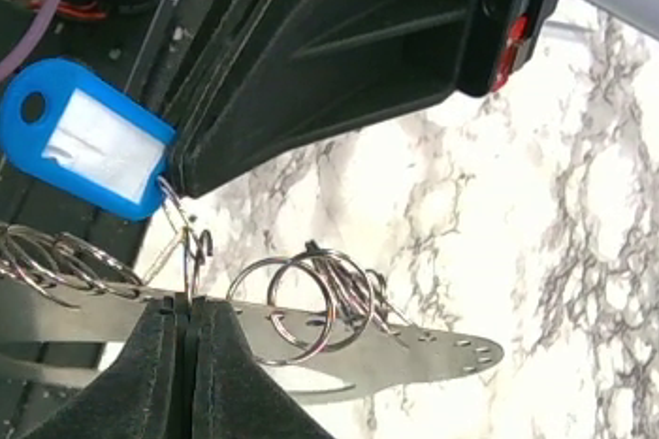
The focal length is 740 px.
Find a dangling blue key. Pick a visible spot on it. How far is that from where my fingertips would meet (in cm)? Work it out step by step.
Where the fingertips would meet: pixel (198, 319), depth ≈ 14.9 cm
Dangling blue key: pixel (68, 130), depth ≈ 13.4 cm
Forward = object depth − fingertip depth = 13.4 − 14.9 = -1.5 cm
Right of the fingertips ≈ -2.3 cm
Down from the fingertips ≈ -3.6 cm
Total distance = √(forward² + right² + down²) = √((-1.5)² + (-2.3)² + (-3.6)²) = 4.5 cm
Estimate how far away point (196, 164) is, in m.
0.156
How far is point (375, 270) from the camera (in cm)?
49.6
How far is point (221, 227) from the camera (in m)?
0.470
